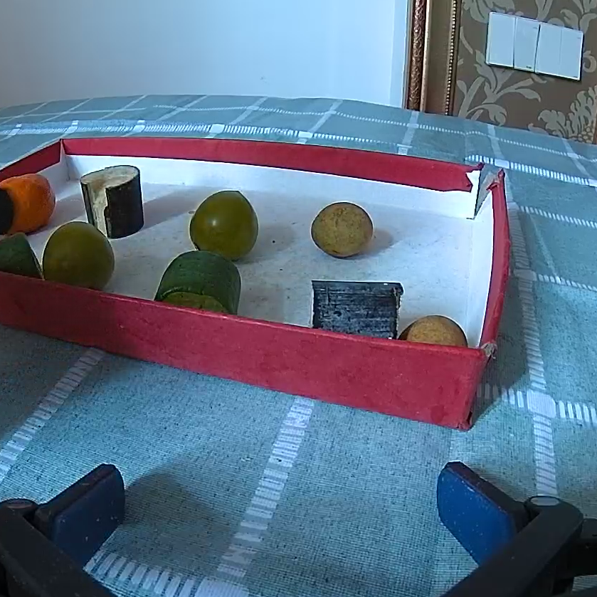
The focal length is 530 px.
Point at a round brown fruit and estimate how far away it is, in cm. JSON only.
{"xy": [340, 229], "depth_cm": 25.5}
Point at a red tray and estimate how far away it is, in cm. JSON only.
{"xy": [427, 383], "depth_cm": 16.5}
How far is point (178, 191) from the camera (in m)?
0.343
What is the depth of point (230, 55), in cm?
80.1
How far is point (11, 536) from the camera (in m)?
0.074
